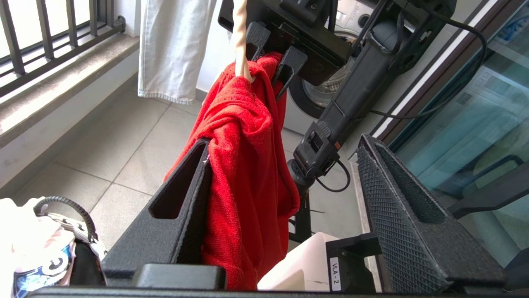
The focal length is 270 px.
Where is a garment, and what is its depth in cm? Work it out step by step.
Location: (175, 19)
Edge pixels: (140, 41), (204, 53)
Size in pixels = √((204 − 140)² + (53 − 41)²) = 65 px
True size ≈ 19.4 cm
Distance from the camera = focal length × true size ÷ size in pixels = 270 × 19.4 ÷ 65 = 80.6 cm
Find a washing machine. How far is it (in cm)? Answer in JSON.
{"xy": [309, 97], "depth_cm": 152.5}
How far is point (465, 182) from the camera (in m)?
1.29
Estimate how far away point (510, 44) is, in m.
1.20
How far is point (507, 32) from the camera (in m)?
1.20
